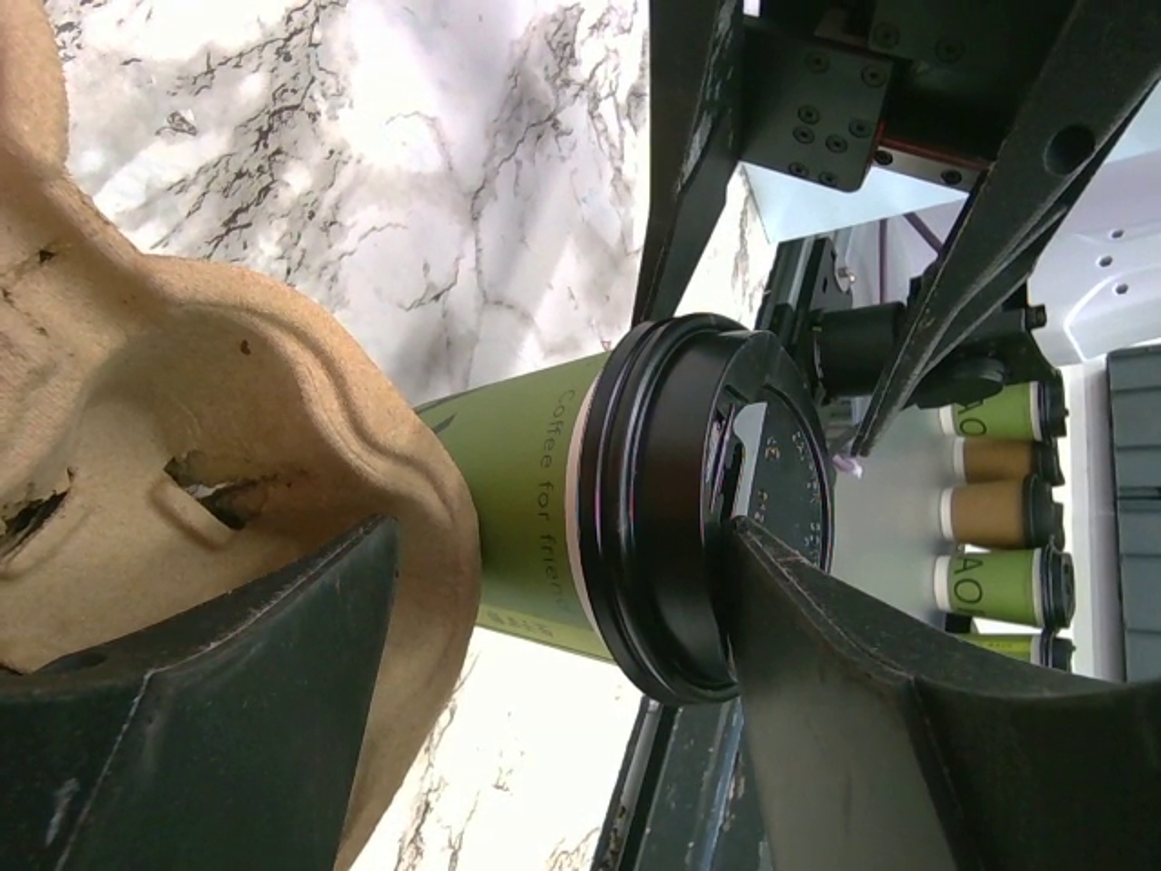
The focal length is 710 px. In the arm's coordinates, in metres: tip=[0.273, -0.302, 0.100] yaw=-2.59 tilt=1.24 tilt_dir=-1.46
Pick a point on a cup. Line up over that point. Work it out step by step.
Cup: pixel (517, 518)
Spot straight below the gripper: (555, 533)
Gap right in the image ~ -0.007 m
Gap up in the image ~ 0.004 m
Image right, in the arm's axes = (cos(yaw), sin(yaw)) = (cos(-2.59), sin(-2.59)) = (-0.852, -0.524)
Image up, in the arm's axes = (-sin(yaw), cos(yaw)) = (0.524, -0.852)
Move = gap right * image right + gap up * image up = -0.007 * (-0.852, -0.524) + 0.004 * (0.524, -0.852) = (0.008, 0.000) m
Target = tip + move = (0.273, -0.302) + (0.008, 0.000) = (0.281, -0.302) m
Length of the move = sqrt(0.008**2 + 0.000**2) = 0.008 m
Lined up before moving (within 0.02 m)? 0.008 < 0.02, so yes
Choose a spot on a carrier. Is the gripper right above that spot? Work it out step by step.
Carrier: pixel (200, 472)
Spot straight below the gripper: (555, 533)
Gap right in the image ~ -0.050 m
Gap up in the image ~ 0.013 m
Image right, in the arm's axes = (cos(yaw), sin(yaw)) = (cos(-2.59), sin(-2.59)) = (-0.852, -0.524)
Image up, in the arm's axes = (-sin(yaw), cos(yaw)) = (0.524, -0.852)
Move = gap right * image right + gap up * image up = -0.050 * (-0.852, -0.524) + 0.013 * (0.524, -0.852) = (0.049, 0.015) m
Target = tip + move = (0.273, -0.302) + (0.049, 0.015) = (0.322, -0.287) m
Length of the move = sqrt(0.049**2 + 0.015**2) = 0.051 m
Lined up (within 0.02 m)? 0.051 >= 0.02, so no
